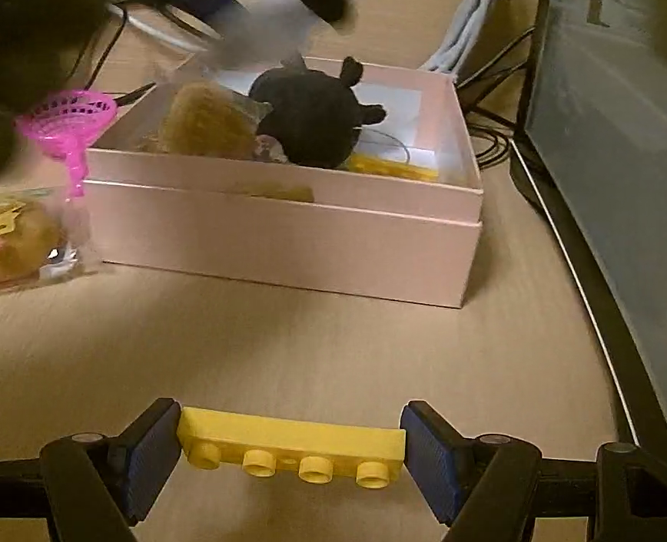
distance camera to pixel [598, 64] = 0.29m.
yellow toy brick position in the image = [290, 443]
camera depth of the black plush toy = 0.37m.
box in view = Yes.
